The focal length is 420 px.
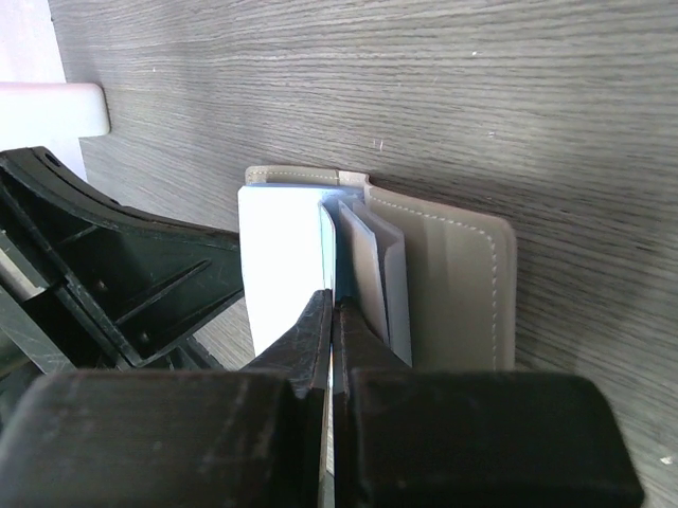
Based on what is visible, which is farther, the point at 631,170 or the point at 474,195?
the point at 474,195

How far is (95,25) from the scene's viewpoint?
34.4cm

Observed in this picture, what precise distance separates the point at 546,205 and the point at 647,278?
0.098 feet

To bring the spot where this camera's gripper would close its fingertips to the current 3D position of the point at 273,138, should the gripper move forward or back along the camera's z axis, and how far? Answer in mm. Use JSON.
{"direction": "forward", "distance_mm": 50}

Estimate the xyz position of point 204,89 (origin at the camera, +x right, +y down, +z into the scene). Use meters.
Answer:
(-0.078, -0.094, 0.237)

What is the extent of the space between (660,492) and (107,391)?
0.141 m

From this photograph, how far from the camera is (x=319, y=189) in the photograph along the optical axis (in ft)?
0.558

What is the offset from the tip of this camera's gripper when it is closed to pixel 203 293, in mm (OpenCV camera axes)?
(-62, 1, 46)

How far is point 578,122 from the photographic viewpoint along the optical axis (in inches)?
4.03

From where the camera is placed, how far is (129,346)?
176mm

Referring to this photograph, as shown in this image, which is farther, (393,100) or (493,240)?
(393,100)

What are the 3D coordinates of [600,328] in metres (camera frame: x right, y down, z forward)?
(0.070, 0.020, 0.111)

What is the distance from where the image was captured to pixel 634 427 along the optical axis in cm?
11.1

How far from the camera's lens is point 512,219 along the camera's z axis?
0.400 feet

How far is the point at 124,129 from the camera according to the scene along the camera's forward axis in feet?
1.177

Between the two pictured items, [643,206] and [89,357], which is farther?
[89,357]

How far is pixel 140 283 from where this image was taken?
0.183m

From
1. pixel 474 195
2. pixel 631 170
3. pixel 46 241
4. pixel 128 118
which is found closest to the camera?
pixel 631 170

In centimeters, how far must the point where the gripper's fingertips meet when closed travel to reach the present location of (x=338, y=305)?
2.0

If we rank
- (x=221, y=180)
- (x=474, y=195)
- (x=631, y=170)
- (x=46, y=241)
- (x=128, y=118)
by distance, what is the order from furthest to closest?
(x=128, y=118), (x=221, y=180), (x=46, y=241), (x=474, y=195), (x=631, y=170)

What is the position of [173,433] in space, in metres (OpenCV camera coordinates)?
(-0.013, 0.014, 0.032)

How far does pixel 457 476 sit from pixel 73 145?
0.598 m

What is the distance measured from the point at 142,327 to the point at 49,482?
170mm

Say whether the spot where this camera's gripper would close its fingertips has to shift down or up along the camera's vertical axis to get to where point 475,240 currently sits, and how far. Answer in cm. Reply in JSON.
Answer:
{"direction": "up", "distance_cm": 2.2}

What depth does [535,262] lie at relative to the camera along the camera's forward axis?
12.0cm

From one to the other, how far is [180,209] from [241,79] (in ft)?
0.442
